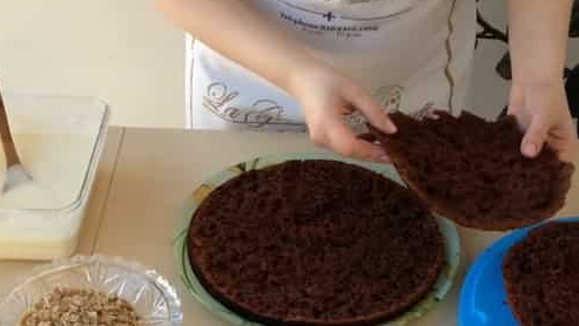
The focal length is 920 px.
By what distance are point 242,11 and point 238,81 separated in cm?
21

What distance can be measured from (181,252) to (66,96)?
0.28 m

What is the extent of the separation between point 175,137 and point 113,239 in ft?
0.65

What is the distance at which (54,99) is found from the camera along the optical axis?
108 cm

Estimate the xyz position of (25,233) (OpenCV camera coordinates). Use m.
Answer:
(-0.26, 0.07, 0.91)

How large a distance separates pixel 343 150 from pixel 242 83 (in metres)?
0.33

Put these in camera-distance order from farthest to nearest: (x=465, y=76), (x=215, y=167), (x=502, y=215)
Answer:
(x=465, y=76) > (x=215, y=167) > (x=502, y=215)

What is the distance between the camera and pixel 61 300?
853 mm

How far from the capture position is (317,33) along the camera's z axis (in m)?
1.13

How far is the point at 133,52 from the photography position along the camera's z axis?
1700mm

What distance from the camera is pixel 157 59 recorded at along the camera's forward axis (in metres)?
1.71

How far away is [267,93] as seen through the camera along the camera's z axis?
1188mm

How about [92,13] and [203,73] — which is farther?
[92,13]

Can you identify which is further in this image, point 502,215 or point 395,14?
point 395,14

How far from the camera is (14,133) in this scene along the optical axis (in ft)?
3.48

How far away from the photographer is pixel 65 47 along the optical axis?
1687 millimetres

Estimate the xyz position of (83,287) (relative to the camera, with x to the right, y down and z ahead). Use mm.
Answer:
(-198, 120, 892)

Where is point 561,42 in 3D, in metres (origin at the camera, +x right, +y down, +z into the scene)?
(0.31, -0.14, 1.06)

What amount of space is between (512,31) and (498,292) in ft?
1.17

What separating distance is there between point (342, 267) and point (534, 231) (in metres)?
0.21

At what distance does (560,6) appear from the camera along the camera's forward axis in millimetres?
1070

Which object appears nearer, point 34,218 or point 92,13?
point 34,218

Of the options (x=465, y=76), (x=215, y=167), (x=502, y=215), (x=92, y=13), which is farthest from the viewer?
(x=92, y=13)
